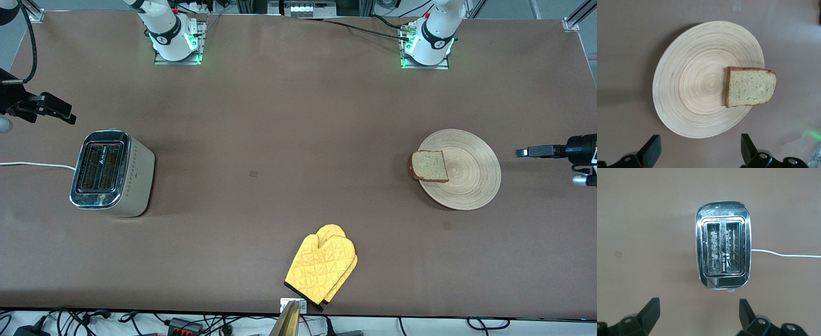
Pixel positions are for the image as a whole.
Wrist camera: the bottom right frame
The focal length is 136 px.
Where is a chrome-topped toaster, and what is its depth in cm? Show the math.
Pixel: (722, 250)
Edges: (722, 201), (724, 289)
Size in pixels = sqrt((724 - 722)**2 + (289 - 201)**2) = 88 px
True size ~ 24.8 cm
Depth = focal length * true size / size in pixels = 136 * 24.8 / 88 = 38.3 cm
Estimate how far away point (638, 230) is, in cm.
55.4
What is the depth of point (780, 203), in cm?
52.9
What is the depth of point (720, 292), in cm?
59.2
